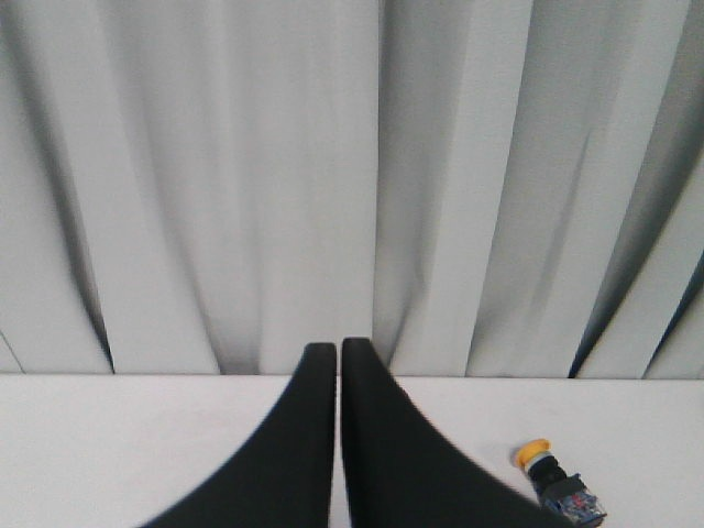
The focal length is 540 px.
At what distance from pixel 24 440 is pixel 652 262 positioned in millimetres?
630

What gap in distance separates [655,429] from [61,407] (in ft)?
2.028

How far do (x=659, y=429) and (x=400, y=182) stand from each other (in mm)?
378

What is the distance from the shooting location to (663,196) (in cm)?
48.0

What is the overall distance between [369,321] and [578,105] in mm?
284

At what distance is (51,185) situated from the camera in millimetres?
470

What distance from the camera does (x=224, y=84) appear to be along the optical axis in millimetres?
425

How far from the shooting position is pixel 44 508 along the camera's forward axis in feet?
1.570

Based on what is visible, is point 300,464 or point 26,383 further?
point 26,383

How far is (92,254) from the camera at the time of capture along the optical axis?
487mm

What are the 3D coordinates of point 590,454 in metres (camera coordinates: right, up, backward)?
(0.233, -0.211, -0.533)

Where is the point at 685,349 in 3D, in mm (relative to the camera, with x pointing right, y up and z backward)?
(365, -120, -596)

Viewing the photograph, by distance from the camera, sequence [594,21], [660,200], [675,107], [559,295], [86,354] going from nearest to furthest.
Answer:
[594,21] → [675,107] → [660,200] → [559,295] → [86,354]

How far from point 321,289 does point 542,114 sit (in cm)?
25.3

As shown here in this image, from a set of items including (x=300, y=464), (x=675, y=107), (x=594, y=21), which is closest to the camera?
(x=300, y=464)

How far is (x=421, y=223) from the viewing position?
48.8 centimetres

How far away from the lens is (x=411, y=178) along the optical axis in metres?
0.471

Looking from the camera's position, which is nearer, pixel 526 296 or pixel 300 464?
pixel 300 464

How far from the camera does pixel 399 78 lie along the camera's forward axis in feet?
1.408

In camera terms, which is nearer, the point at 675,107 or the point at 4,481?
the point at 675,107

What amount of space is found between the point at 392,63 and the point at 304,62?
0.075 metres

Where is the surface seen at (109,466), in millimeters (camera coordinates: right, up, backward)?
(-230, -215, -515)

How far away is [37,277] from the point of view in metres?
0.510
